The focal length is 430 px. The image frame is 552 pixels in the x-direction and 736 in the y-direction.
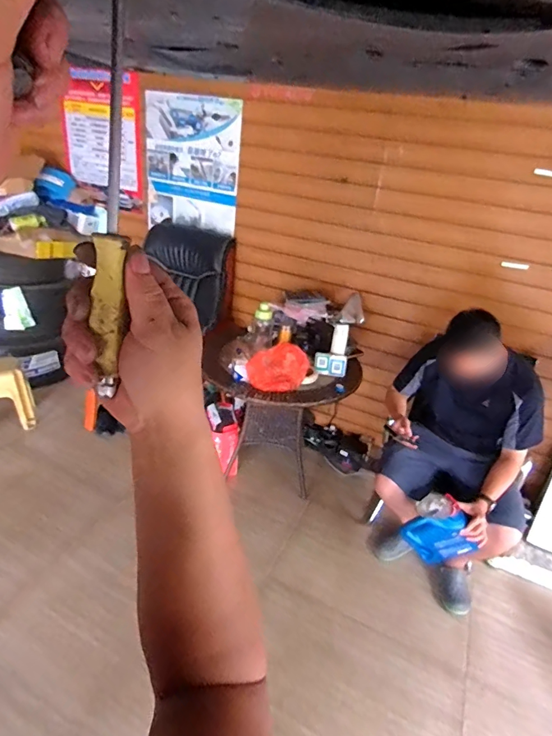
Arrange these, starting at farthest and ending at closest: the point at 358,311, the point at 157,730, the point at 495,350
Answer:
the point at 358,311 → the point at 495,350 → the point at 157,730

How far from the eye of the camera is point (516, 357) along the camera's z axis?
176.0 cm

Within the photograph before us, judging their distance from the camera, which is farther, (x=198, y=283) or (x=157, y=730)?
(x=198, y=283)

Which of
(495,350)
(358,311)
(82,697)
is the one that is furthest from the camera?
(358,311)

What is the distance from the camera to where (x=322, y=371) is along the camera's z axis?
2.057 m

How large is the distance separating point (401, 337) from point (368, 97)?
1.137 metres

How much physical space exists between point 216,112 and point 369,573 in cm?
246.6

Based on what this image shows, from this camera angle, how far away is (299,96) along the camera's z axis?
6.715 feet

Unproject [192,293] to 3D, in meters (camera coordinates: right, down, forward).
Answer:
(-0.497, -0.440, 2.524)

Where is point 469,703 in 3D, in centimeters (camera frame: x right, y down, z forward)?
(74.6, 129.1, 163.9)

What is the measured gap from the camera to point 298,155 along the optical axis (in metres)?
2.213

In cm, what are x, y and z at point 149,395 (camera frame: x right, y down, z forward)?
(-8.3, 1.8, 28.1)

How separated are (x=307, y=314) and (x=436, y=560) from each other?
4.282ft

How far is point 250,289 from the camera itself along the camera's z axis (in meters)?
2.613

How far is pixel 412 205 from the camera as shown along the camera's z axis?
81.73 inches

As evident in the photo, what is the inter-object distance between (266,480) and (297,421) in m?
0.399

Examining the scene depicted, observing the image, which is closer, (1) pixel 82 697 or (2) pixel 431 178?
(1) pixel 82 697

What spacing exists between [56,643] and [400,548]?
1522 millimetres

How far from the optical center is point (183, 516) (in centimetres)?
31.3

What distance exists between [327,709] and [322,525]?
2.643 feet

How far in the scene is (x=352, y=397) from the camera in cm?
275.9

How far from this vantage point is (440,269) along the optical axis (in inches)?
83.04

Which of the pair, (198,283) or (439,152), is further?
(198,283)
